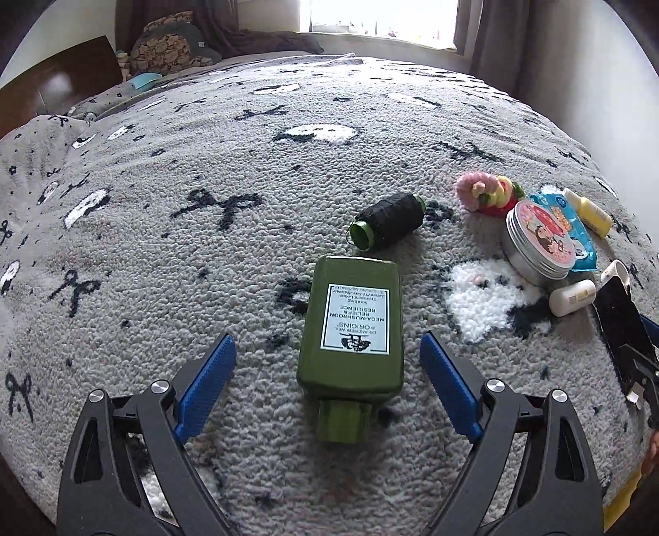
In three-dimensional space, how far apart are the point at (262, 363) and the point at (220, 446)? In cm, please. Approx. 4.8 cm
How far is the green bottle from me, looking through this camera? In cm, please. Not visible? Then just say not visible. Approx. 9.7 cm
